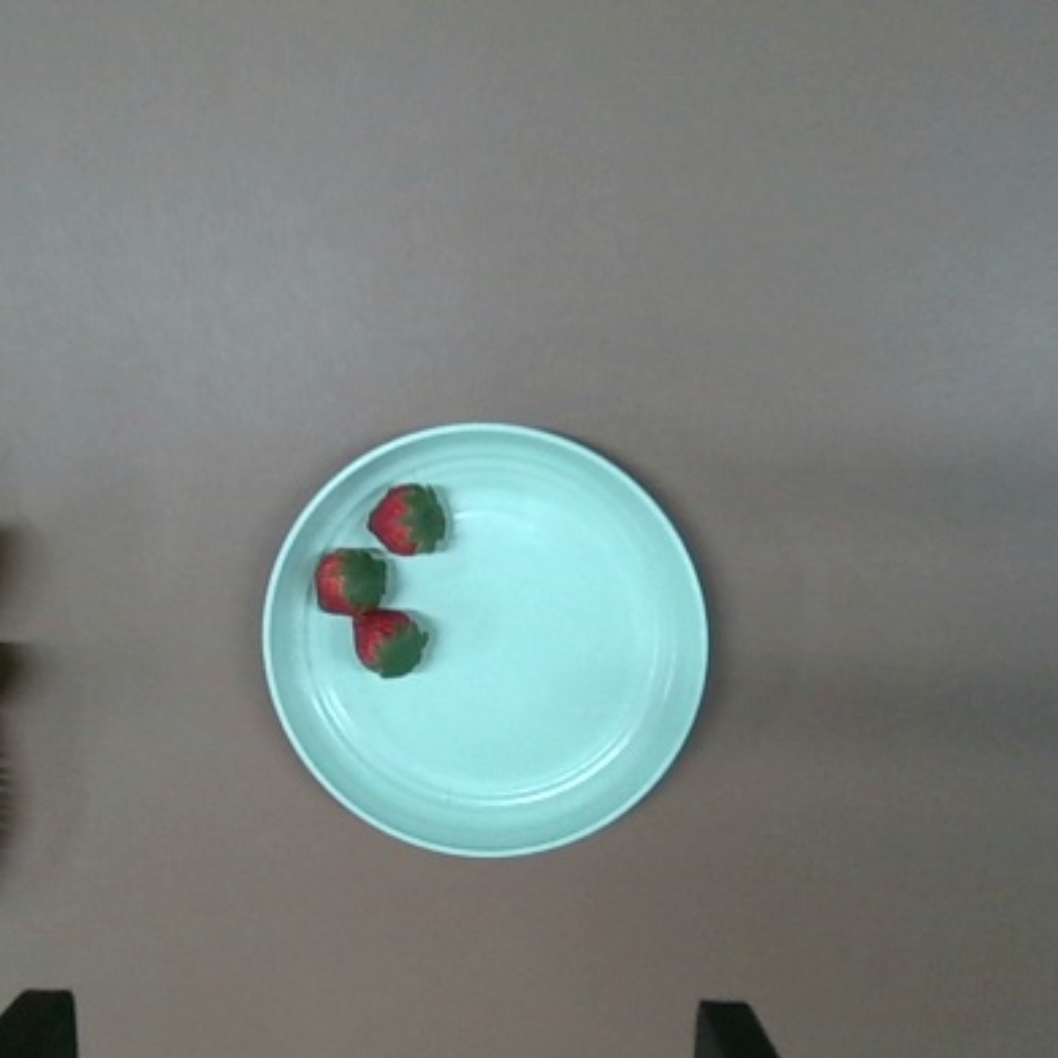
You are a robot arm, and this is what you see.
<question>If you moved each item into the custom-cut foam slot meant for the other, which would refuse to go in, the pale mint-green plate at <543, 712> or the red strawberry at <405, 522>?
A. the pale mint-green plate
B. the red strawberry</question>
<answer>A.</answer>
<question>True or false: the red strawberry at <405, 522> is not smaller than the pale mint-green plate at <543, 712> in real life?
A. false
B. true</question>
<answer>A.</answer>
